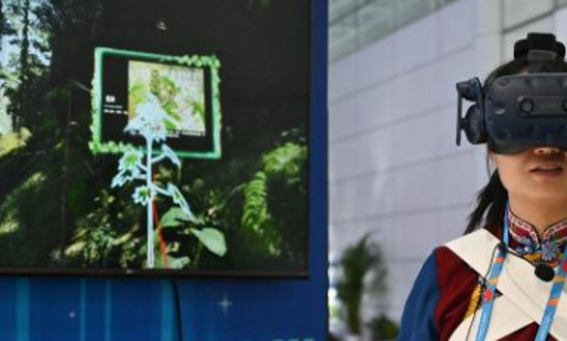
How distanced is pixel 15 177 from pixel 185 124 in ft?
2.14

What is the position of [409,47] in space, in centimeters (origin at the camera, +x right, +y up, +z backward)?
(236, 229, -2154)

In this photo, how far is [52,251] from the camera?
369 centimetres

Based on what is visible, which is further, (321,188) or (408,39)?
(408,39)

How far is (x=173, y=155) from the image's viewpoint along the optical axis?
3991 mm

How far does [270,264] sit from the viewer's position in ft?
14.2

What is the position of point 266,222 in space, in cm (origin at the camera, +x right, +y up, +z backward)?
(-6, -19, -430)

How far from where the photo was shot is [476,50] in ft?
60.9

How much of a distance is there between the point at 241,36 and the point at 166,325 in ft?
3.52

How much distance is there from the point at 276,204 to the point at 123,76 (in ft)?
2.63

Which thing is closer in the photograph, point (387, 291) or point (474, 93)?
point (474, 93)

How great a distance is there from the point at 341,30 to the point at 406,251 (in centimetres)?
587

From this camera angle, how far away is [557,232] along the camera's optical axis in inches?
76.9

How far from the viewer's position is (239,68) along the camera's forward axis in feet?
13.8

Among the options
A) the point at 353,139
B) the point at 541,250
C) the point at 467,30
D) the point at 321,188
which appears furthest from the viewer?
the point at 353,139

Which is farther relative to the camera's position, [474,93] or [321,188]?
[321,188]

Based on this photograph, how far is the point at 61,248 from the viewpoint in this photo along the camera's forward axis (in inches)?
146

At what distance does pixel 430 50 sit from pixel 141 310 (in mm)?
17130

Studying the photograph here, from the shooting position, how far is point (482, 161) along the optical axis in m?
18.5

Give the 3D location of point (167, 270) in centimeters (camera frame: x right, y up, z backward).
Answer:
(-39, -34, -397)

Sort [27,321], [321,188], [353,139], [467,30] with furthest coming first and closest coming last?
[353,139], [467,30], [321,188], [27,321]

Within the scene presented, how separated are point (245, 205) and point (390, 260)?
18.5m

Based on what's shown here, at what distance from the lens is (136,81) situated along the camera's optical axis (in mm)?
3903
